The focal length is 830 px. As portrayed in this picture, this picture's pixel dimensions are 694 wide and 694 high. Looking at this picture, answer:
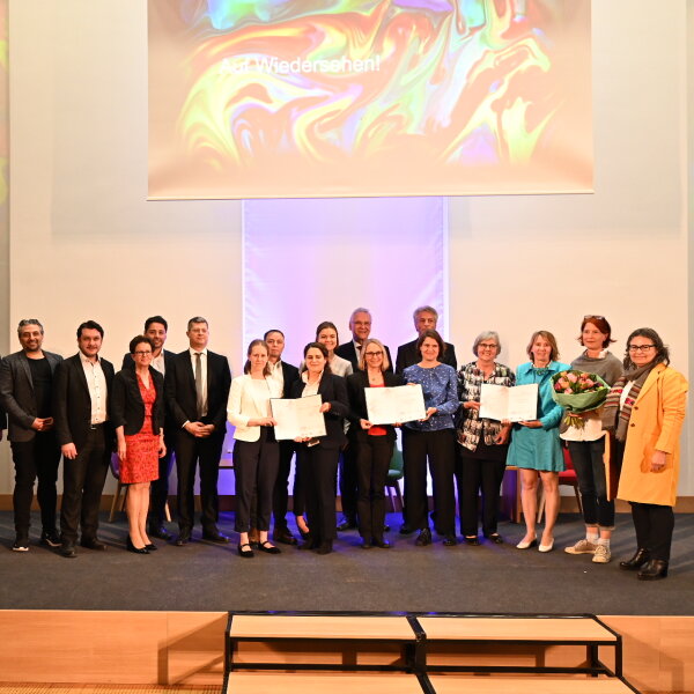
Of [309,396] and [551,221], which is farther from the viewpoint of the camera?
[551,221]

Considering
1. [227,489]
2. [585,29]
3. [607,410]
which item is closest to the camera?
[607,410]

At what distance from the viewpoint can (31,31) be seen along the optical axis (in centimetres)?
696

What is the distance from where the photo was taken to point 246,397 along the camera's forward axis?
5340 millimetres

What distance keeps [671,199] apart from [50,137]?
523 cm

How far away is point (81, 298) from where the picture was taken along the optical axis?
276 inches

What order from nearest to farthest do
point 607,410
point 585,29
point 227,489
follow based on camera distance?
1. point 607,410
2. point 585,29
3. point 227,489

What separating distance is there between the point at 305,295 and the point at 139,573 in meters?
2.97

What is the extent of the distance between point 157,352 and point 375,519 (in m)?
1.92

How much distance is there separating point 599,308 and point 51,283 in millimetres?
4612

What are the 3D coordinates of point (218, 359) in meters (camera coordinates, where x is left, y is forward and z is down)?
(0.89, 5.73, 0.08)

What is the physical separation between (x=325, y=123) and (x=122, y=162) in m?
1.97

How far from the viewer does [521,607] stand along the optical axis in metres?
4.22

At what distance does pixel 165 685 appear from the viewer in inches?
156

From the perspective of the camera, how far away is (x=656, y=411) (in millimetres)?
4762

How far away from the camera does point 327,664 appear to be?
3789mm

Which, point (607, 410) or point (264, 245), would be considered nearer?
point (607, 410)

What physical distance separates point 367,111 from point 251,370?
7.05 feet

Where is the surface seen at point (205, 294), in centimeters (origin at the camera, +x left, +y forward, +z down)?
(121, 706, -45)

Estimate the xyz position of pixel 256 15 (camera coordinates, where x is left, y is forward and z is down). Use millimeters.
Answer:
(669, 6105, -2441)

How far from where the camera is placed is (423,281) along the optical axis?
23.2ft

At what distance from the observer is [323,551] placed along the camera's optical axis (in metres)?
5.32

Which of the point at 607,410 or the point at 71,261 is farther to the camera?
the point at 71,261
